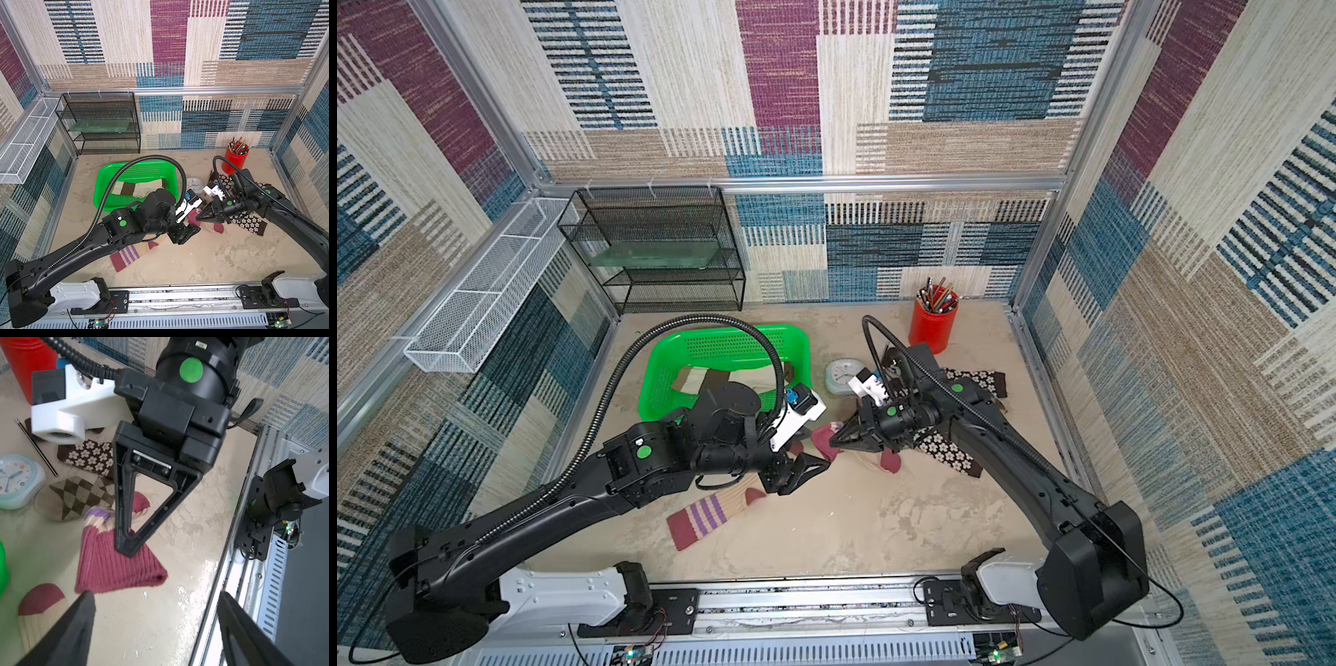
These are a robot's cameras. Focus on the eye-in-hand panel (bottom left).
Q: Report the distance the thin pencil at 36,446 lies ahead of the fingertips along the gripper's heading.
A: 34.9 centimetres
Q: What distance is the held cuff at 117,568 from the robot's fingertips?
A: 4.4 centimetres
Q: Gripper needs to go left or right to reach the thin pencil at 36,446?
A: left
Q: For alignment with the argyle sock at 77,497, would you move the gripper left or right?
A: left
